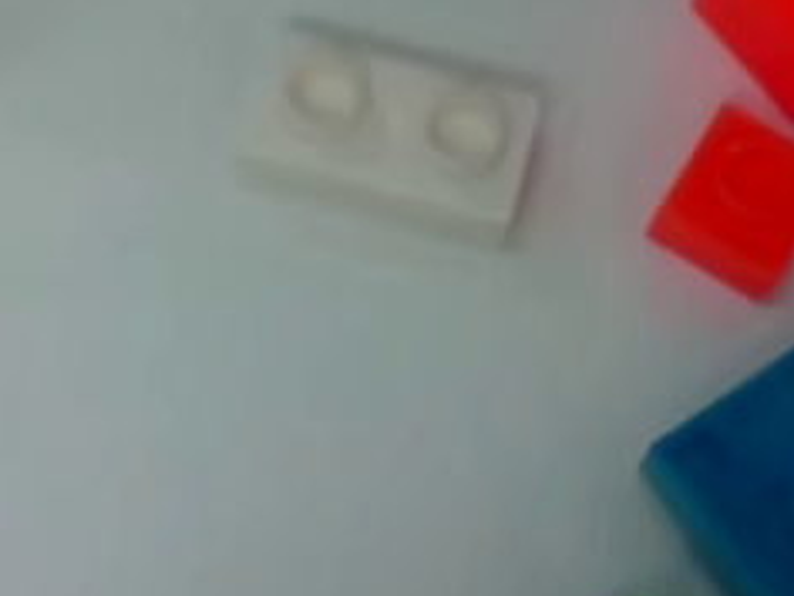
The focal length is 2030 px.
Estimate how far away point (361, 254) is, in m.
0.228
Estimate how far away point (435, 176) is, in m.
0.225
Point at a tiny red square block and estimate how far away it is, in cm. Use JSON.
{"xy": [741, 210], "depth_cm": 22.5}
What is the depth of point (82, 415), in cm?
22.1
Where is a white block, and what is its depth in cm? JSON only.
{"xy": [358, 122], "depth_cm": 22.7}
